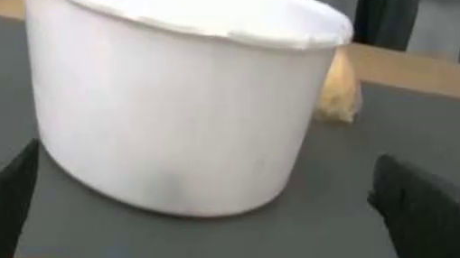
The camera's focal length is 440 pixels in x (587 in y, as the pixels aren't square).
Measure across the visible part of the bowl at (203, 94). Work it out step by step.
Physical size: about 17.2 cm
Edges: (29, 55), (310, 119)
Size in pixels = sqrt((310 - 29)^2 + (119 - 55)^2) = 288 px
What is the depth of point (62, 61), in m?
0.238
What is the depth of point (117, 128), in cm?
23.6
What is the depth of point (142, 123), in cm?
23.1
